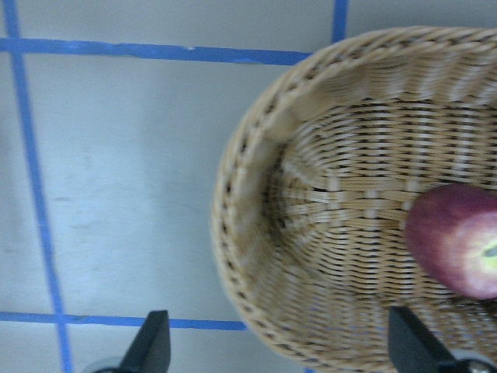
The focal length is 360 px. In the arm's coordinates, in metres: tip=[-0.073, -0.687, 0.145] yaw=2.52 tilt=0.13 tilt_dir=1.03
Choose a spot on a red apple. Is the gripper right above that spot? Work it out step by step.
Red apple: pixel (451, 223)
Spot straight below the gripper: (263, 219)
Error right in the picture ≈ 0.126 m
Error up in the picture ≈ 0.010 m
Picture right, in the arm's axes = (cos(yaw), sin(yaw)) = (cos(2.52), sin(2.52)) = (-0.813, 0.582)
Picture up, in the arm's axes = (-sin(yaw), cos(yaw)) = (-0.582, -0.813)
Move = error right · picture right + error up · picture up = 0.126 · (-0.813, 0.582) + 0.010 · (-0.582, -0.813) = (-0.108, 0.065) m
Target = tip + move = (-0.073, -0.687) + (-0.108, 0.065) = (-0.181, -0.622) m
Length of the move = √((-0.108)² + 0.065²) = 0.126 m
Lined up (within 0.02 m)? 0.126 ≥ 0.02, so no
